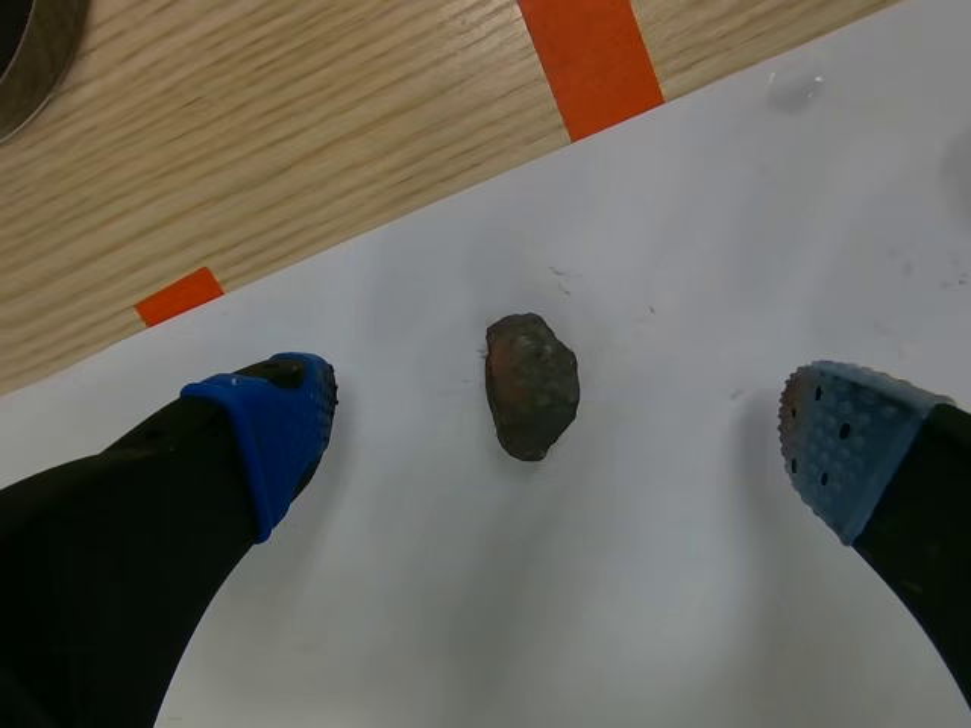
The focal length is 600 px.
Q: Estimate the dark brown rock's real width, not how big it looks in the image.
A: about 2 cm
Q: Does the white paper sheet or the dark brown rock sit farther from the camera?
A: the white paper sheet
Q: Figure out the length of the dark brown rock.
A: about 3 cm
